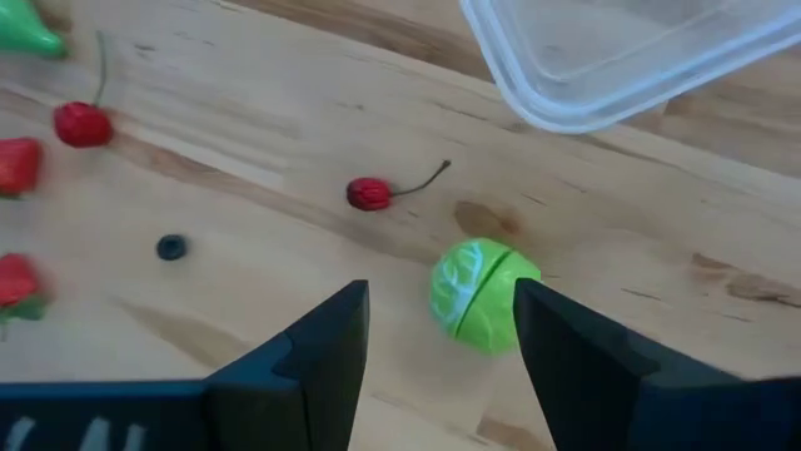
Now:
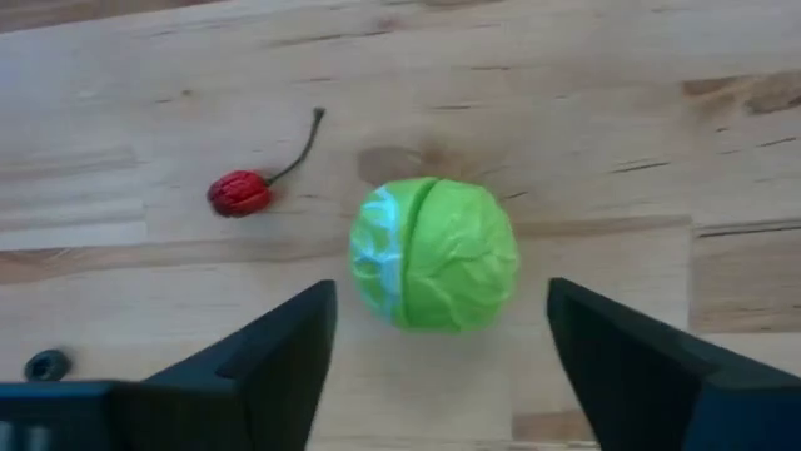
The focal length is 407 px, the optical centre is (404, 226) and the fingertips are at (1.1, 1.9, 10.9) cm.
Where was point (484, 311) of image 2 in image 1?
[506, 346]
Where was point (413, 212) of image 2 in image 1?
[492, 268]
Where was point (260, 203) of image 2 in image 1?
[381, 207]
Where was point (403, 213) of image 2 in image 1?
[486, 267]
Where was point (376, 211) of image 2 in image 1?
[468, 257]
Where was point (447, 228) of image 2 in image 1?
[509, 288]
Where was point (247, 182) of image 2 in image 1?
[380, 192]
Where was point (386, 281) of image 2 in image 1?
[457, 303]
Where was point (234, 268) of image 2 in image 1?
[332, 237]
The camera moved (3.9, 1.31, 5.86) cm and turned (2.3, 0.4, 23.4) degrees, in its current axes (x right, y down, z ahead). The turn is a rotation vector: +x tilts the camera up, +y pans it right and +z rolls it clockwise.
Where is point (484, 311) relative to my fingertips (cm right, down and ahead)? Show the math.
Match in image 1: (506, 346)
Lens distortion: small
Without the rotation = (506, 346) rotated by (-2.3, -0.4, -23.4) degrees = (547, 313)
Shift in x = 547 − 484 = 63 px
Pixels from centre = 547 − 404 = 143 px
Depth = (focal length × move right − pixels from centre × move ahead) / shift = (407 × 3.9 − 143 × 5.86) / 63 = (1587.3 − 837.98) / 63 = 749.32 / 63 = 11.9 cm
Right of the camera = (x − centre x) × depth / focal length = (484 − 404) × 11.9 / 407 = 2.3 cm
Down from the camera = (y − centre y) × depth / focal length = (311 − 226) × 11.9 / 407 = 2.5 cm
Offset = (right, down, depth) − fingertips = (2.3, 2.5, 11.9) − (1.1, 1.9, 10.9) = (1.2, 0.6, 1.0) cm
If I closed now, would that point be between the fingertips? maybe
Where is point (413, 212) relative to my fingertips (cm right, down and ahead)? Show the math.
Match in image 1: (492, 268)
Lens distortion: small
Without the rotation = (492, 268) rotated by (-2.3, -0.4, -23.4) degrees = (502, 246)
Shift in x = 502 − 413 = 89 px
Pixels from centre = 502 − 404 = 98 px
Depth = (focal length × move right − pixels from centre × move ahead) / shift = (407 × 3.9 − 98 × 5.86) / 89 = (1587.3 − 574.28) / 89 = 1013.02 / 89 = 11.4 cm
Right of the camera = (x − centre x) × depth / focal length = (413 − 404) × 11.4 / 407 = 0.3 cm
Down from the camera = (y − centre y) × depth / focal length = (212 − 226) × 11.4 / 407 = -0.4 cm
Offset = (right, down, depth) − fingertips = (0.3, -0.4, 11.4) − (1.1, 1.9, 10.9) = (-0.8, -2.3, 0.5) cm
If I closed now, would that point be between the fingertips? no
